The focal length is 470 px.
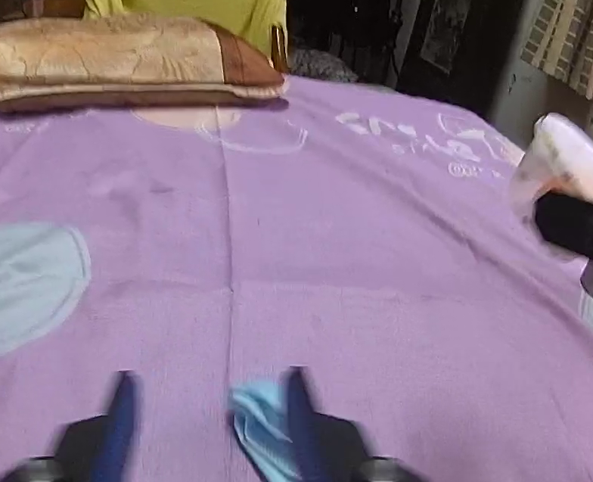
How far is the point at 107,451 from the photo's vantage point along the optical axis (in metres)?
0.080

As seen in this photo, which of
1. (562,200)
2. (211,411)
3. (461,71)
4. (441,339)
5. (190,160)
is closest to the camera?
(562,200)

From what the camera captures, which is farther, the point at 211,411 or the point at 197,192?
the point at 197,192

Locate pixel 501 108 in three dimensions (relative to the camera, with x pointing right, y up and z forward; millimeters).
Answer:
(878, 554, 1779)

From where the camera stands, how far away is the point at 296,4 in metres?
2.360

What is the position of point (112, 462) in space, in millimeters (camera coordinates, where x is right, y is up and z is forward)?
(-35, -44, 80)

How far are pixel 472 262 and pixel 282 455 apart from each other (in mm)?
281

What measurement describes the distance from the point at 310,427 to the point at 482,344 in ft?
0.908

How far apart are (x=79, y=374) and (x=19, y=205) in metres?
0.206

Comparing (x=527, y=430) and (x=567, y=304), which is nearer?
(x=527, y=430)

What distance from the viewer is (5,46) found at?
505 millimetres

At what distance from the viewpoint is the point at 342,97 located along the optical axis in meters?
0.768

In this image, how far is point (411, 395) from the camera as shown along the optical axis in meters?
0.279

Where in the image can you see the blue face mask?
(266,446)

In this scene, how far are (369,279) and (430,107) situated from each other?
0.591 meters

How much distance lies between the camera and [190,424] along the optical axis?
0.230 meters

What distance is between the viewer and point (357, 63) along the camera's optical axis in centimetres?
276.0

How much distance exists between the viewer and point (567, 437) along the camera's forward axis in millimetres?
267
